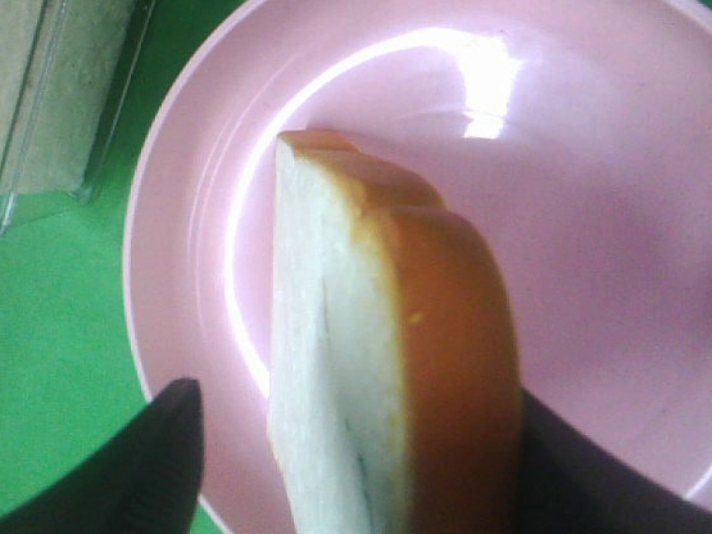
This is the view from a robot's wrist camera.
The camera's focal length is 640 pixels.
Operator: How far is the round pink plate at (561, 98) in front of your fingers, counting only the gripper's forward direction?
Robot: About 6.9 cm
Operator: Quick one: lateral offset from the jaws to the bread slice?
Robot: Right: 1.4 cm
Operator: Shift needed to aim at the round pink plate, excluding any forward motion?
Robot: Right: 6.3 cm / up: 5.0 cm
